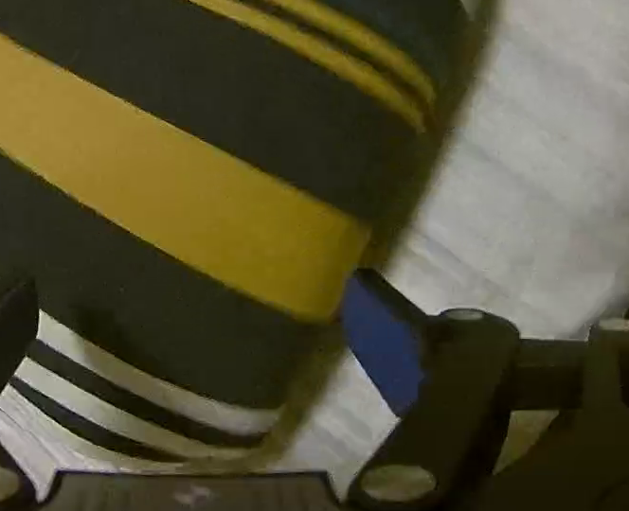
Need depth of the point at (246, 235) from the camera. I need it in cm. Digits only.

18.9

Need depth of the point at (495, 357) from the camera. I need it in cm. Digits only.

9.6

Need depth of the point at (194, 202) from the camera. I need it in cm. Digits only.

18.6

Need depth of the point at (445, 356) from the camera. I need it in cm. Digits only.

9.8

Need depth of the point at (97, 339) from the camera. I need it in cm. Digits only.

19.2

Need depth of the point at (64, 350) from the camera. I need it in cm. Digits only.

19.4

